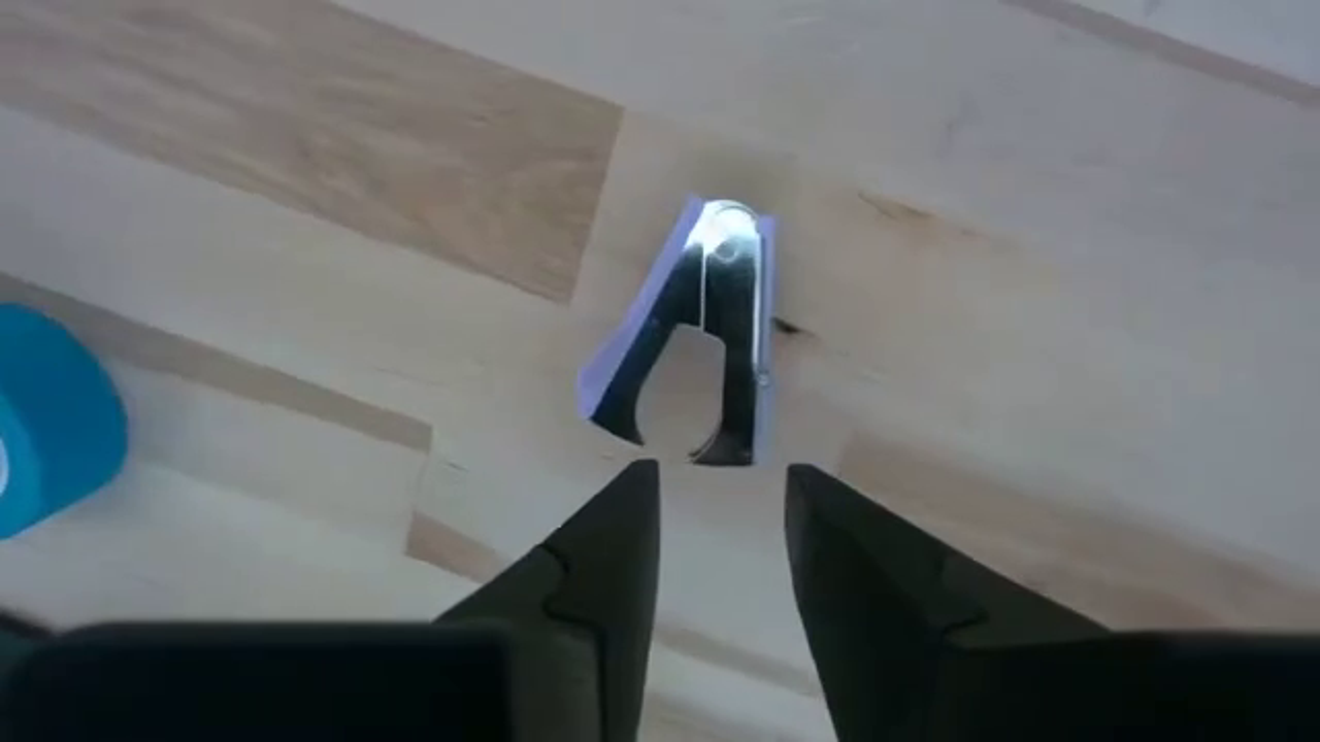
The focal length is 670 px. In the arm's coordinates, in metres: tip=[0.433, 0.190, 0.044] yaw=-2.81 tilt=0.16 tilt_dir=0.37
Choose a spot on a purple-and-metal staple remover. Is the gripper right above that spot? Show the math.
Purple-and-metal staple remover: at (739, 310)
Where the gripper would land: (738, 390)
Gap right in the image ≈ -0.001 m
Gap up in the image ≈ 0.018 m
Image right, in the arm's axes = (cos(yaw), sin(yaw)) = (cos(-2.81), sin(-2.81)) = (-0.946, -0.326)
Image up, in the arm's axes = (-sin(yaw), cos(yaw)) = (0.326, -0.946)
Move = gap right × image right + gap up × image up = -0.001 × (-0.946, -0.326) + 0.018 × (0.326, -0.946) = (0.007, -0.017) m
New position = tip + move = (0.433, 0.190) + (0.007, -0.017) = (0.440, 0.173) m
Distance to move = √(0.007² + (-0.017)²) = 0.018 m
Lined up (within 0.02 m)? 0.018 < 0.02, so yes
